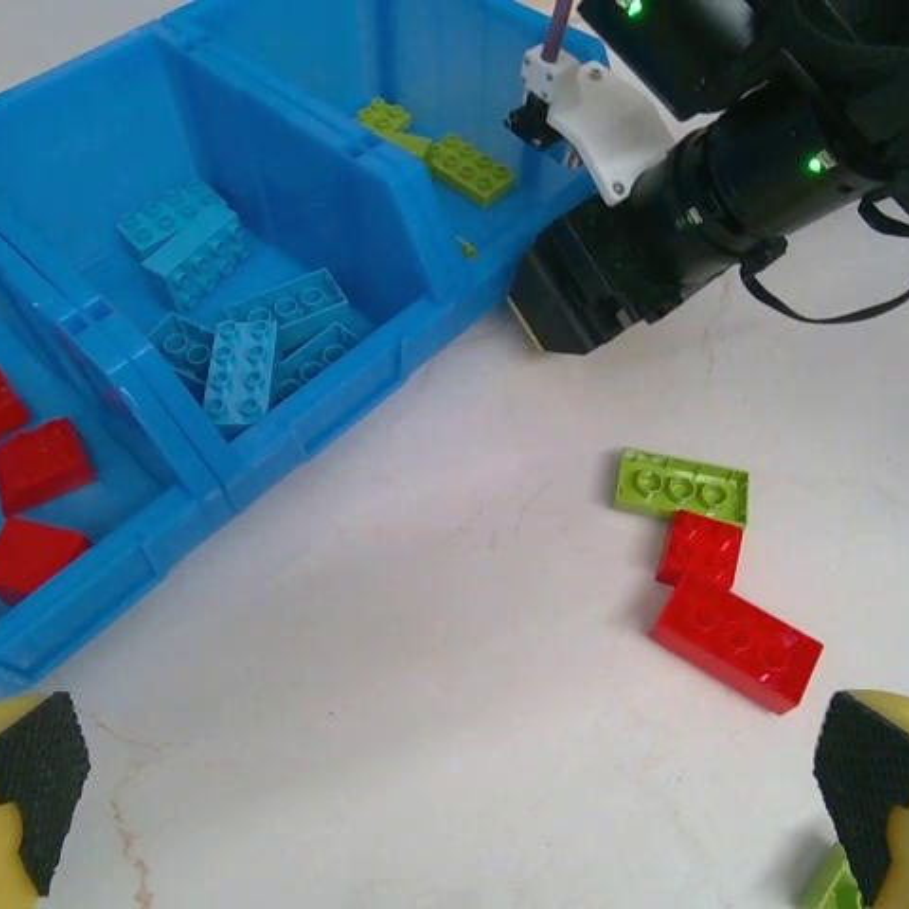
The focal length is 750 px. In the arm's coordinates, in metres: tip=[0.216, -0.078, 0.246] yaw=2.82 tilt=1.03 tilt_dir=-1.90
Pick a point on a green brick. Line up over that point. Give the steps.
Green brick: pixel (684, 487)
Going straight down, the gripper lands at: (447, 872)
Error right in the image ≈ 0.122 m
Error up in the image ≈ 0.169 m
Image right, in the arm's axes = (cos(yaw), sin(yaw)) = (cos(2.82), sin(2.82)) = (-0.949, 0.316)
Image up, in the arm's axes = (-sin(yaw), cos(yaw)) = (-0.316, -0.949)
Move = error right · image right + error up · image up = 0.122 · (-0.949, 0.316) + 0.169 · (-0.316, -0.949) = (-0.169, -0.122) m
Goal = tip + move = (0.216, -0.078) + (-0.169, -0.122) = (0.047, -0.200) m
Length of the move = √((-0.169)² + (-0.122)²) = 0.208 m
Lined up before moving (within 0.02 m)? 0.208 ≥ 0.02, so no
